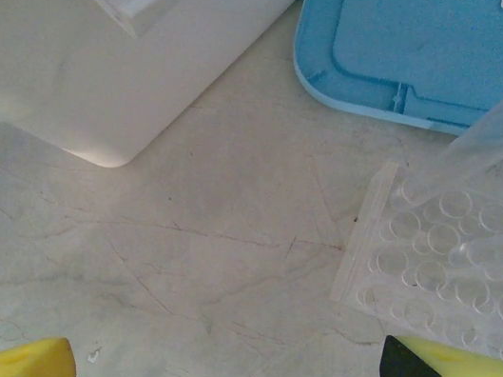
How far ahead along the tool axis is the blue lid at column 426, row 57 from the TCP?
Approx. 0.174 meters
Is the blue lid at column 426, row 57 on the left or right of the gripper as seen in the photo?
Right
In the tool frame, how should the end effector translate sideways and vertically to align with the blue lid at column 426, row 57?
Right 0.121 meters and up 0.059 meters
